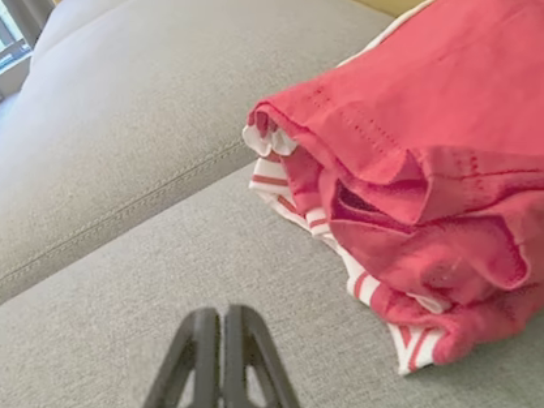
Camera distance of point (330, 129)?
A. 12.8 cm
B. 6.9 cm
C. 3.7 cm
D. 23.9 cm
D.
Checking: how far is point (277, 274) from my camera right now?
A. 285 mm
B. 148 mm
A.
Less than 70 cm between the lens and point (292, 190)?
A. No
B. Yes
B.
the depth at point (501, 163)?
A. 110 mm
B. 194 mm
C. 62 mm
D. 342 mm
B.
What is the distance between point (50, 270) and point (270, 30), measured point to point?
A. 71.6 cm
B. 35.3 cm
B.
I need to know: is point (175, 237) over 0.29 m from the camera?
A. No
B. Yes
B.
